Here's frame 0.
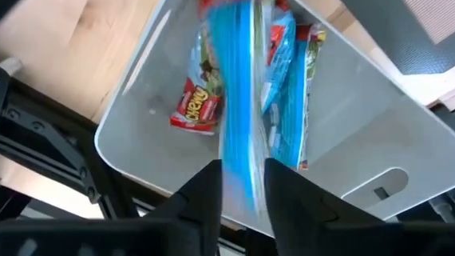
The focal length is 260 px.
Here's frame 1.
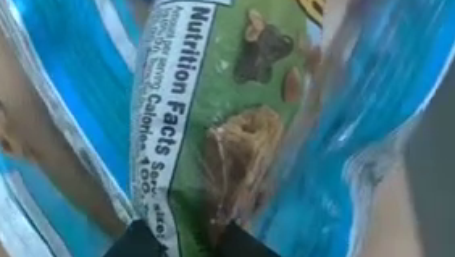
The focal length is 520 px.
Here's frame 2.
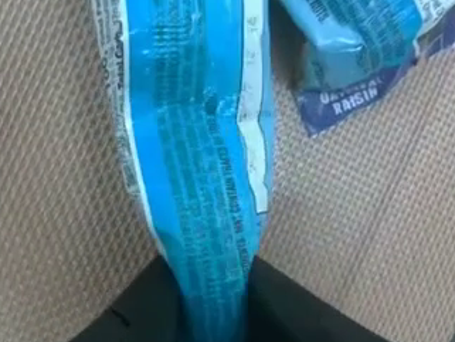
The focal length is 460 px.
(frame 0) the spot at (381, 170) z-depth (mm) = 199
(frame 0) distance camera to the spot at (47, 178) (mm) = 309
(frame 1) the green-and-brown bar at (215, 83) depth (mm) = 101
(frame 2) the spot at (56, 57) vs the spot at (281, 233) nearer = spot at (56, 57)
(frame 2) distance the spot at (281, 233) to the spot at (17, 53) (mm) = 79
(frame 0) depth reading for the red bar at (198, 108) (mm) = 207
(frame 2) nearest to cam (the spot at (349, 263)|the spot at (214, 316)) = spot at (214, 316)
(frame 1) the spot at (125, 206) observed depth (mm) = 152
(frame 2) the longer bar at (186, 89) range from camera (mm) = 90
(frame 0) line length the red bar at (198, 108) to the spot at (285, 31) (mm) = 93
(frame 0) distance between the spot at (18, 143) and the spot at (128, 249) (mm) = 284
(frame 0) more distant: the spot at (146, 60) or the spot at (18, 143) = spot at (18, 143)
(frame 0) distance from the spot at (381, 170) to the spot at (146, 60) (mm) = 200
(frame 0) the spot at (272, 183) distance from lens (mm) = 92
